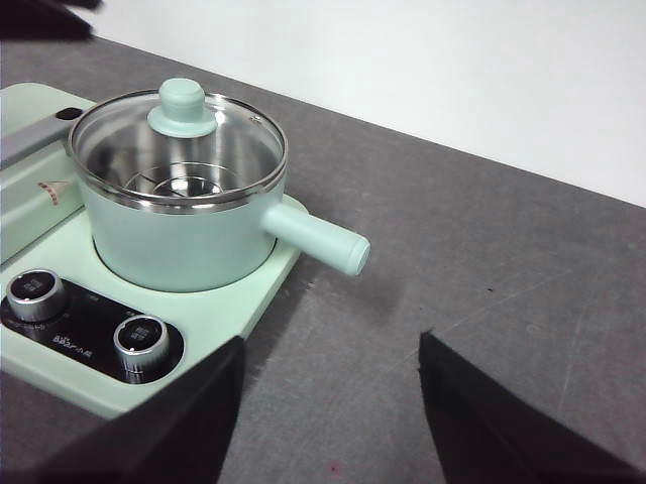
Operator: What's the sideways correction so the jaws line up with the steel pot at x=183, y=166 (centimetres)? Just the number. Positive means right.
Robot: -13.1
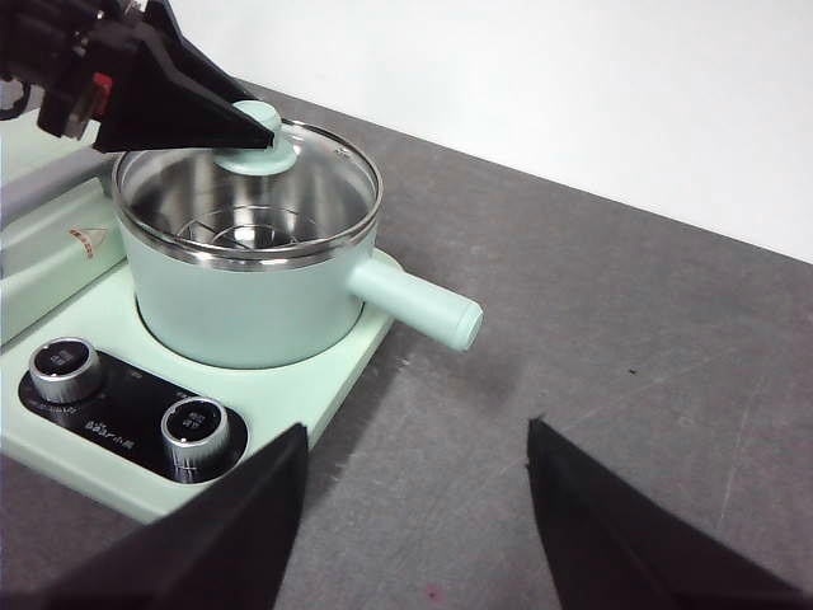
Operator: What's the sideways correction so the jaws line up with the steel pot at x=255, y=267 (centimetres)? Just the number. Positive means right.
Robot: -8.5
